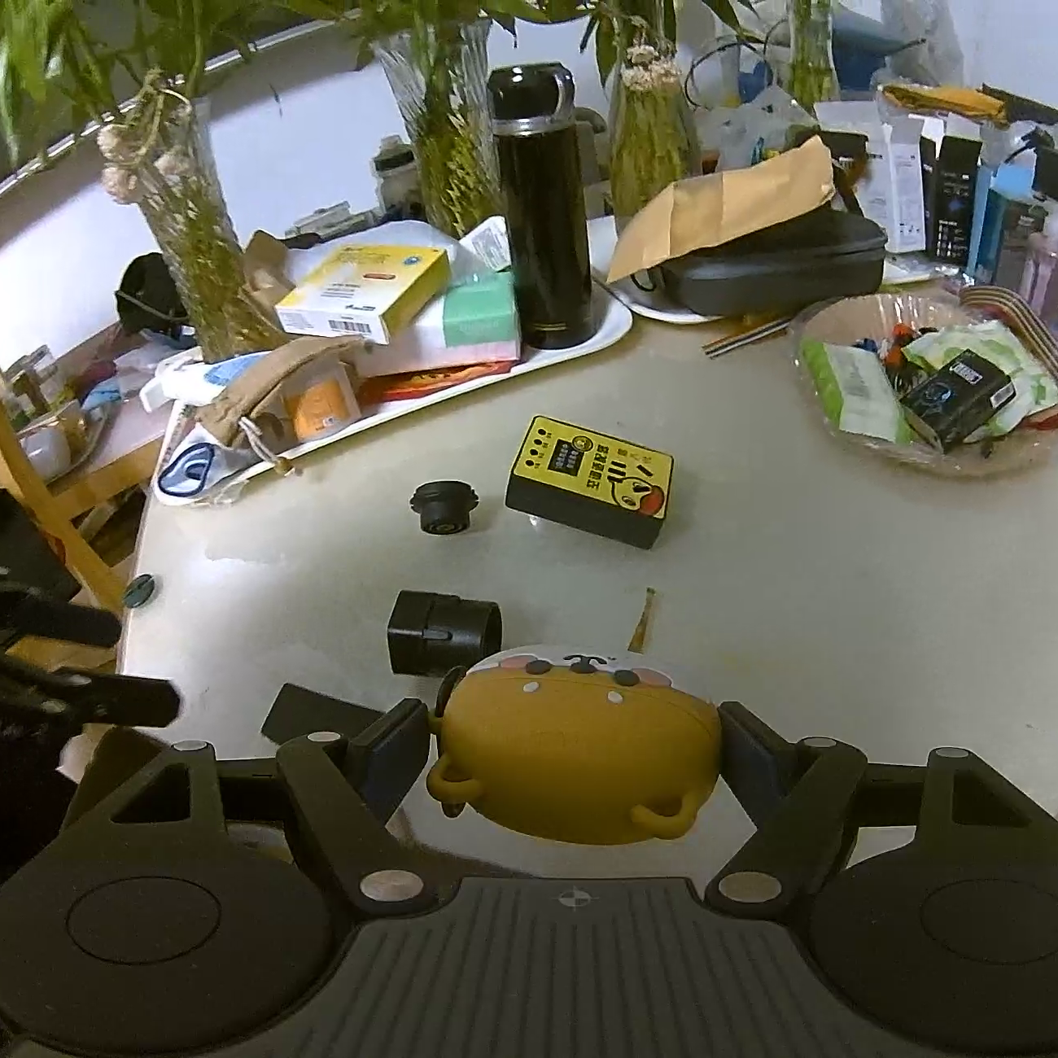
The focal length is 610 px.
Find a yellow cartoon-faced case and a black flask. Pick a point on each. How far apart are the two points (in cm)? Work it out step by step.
Yellow cartoon-faced case: at (582, 760), depth ≈ 10.8 cm
Black flask: at (540, 212), depth ≈ 40.4 cm
Gap in the image plane ≈ 30.2 cm
Depth gap = 40.4 - 10.8 = 29.6 cm
Distance = sqrt(gap in the image plane^2 + depth gap^2) = sqrt(30.2^2 + 29.6^2) = 42.3 cm
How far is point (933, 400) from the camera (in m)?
0.350
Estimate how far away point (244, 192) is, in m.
0.799
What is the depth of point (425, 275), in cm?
42.6
